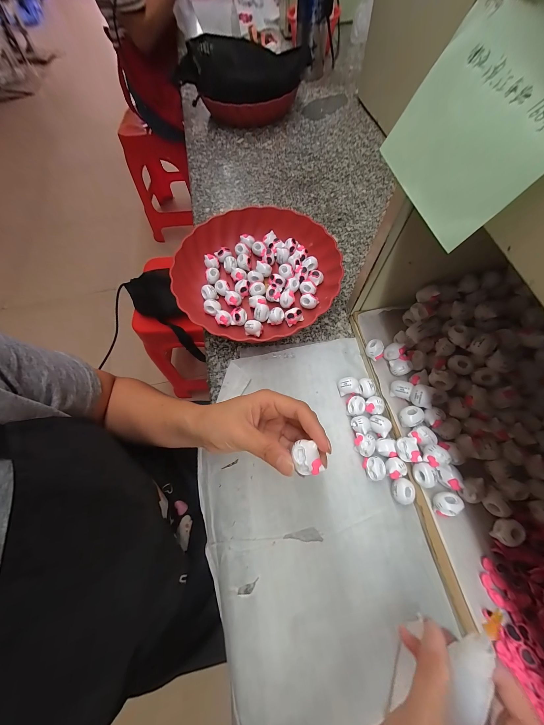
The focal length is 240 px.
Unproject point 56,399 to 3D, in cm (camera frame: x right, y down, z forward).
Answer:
(-19.9, 3.4, 22.3)

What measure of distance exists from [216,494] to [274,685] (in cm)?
16.4

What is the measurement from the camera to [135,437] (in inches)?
11.10

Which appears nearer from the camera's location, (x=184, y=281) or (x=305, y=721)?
(x=305, y=721)

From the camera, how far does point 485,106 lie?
11.8 centimetres

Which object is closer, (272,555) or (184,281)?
(272,555)

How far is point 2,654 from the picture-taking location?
0.428 feet

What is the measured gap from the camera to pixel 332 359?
13.06 inches

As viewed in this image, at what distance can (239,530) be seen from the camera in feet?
0.858

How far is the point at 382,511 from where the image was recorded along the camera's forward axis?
10.34 inches

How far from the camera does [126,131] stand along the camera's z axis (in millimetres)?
1120

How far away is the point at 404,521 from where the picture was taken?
0.846 ft

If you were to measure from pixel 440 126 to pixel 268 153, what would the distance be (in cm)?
55.0

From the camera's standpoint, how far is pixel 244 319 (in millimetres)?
352

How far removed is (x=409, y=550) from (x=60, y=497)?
319 mm

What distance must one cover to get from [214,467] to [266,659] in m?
0.174

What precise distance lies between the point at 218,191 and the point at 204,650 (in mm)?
754

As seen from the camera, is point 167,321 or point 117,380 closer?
point 117,380

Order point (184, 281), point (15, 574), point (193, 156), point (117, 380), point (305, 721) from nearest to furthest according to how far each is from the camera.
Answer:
point (15, 574) < point (305, 721) < point (117, 380) < point (184, 281) < point (193, 156)

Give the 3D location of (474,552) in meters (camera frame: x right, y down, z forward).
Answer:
(0.198, 0.186, 0.236)

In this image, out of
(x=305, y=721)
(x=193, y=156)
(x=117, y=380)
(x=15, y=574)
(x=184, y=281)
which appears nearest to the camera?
(x=15, y=574)

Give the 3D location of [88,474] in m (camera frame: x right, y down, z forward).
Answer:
(-0.155, 0.095, 0.205)

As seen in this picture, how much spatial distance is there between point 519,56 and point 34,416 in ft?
1.146
